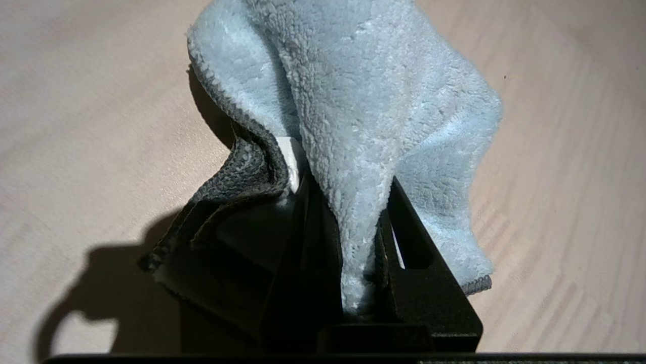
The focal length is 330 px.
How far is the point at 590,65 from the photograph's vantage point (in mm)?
203

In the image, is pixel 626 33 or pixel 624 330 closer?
pixel 624 330

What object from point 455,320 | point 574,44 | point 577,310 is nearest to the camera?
point 455,320

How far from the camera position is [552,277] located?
16.5 cm

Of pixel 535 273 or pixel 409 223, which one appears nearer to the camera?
pixel 409 223

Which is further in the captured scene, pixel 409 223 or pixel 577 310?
pixel 577 310

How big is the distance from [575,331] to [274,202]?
6.55 inches

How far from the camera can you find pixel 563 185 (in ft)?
0.586

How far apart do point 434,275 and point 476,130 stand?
0.270ft

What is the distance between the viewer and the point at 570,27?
205mm

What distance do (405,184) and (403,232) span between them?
1.59 inches

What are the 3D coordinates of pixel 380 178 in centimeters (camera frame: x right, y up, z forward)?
(1.9, 0.1, 10.6)

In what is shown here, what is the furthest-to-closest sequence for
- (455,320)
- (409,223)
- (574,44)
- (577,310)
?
1. (574,44)
2. (577,310)
3. (409,223)
4. (455,320)

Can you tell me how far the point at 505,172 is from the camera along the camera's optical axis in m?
0.170

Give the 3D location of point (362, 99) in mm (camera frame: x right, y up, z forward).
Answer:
(13, 26, 104)

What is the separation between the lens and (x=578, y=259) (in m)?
0.172

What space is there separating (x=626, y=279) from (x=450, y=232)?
127mm

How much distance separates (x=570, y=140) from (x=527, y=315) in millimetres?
104

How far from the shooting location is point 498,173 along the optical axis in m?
0.169

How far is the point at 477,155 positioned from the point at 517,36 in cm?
10.5

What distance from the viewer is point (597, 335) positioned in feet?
0.543

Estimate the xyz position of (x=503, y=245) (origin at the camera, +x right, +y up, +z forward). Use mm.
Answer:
(90, -32, 161)

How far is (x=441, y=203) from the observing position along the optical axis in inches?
5.35
